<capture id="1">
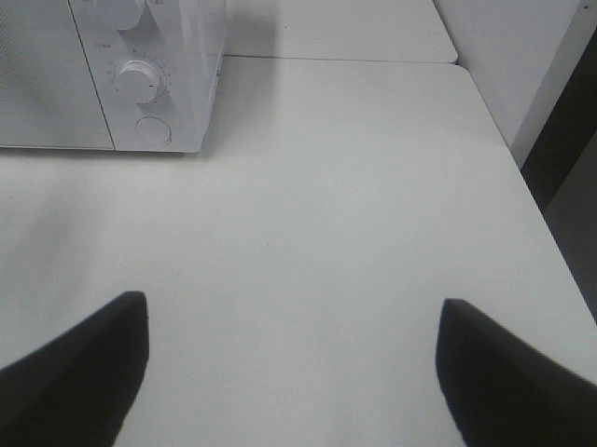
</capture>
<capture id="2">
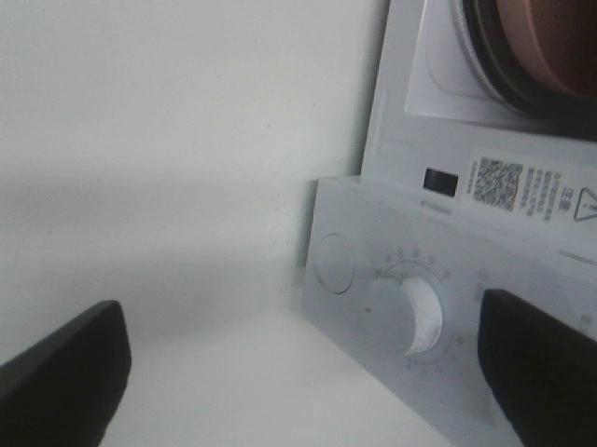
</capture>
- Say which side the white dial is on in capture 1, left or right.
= left
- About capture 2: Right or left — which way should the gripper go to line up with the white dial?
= right
